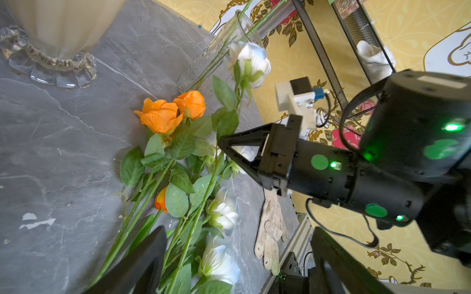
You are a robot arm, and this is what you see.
Input: If I'm the end effector, what's the offset to the cream-white bloom seen at (218, 264) from my fingertips (inches)? Spell it out.
Output: Left: one inch, down: seven inches and forward: three inches
Input: How far past the fingertips, in the pointing direction, is the leaf seen at (131, 169) (inches)? Spell it out.
Output: Five inches
Input: Which way to the leaf seen at (131, 169) from the tool tip, left or right?
Output: Left
